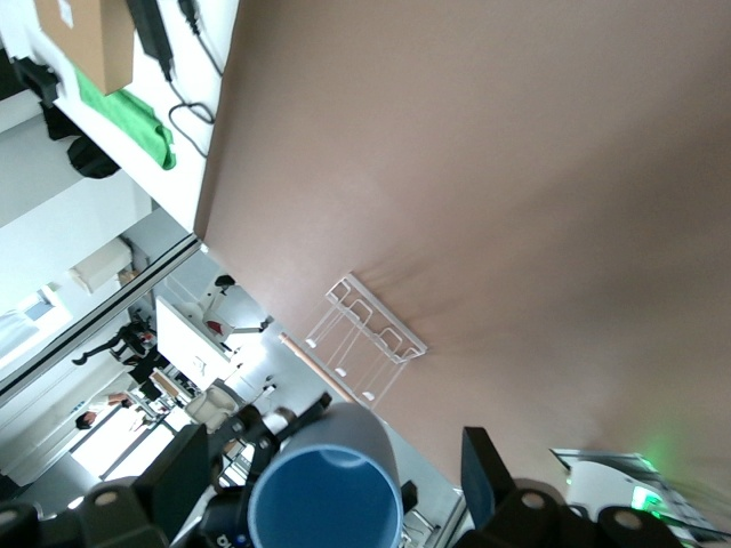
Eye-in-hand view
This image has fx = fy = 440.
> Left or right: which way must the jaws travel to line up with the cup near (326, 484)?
left
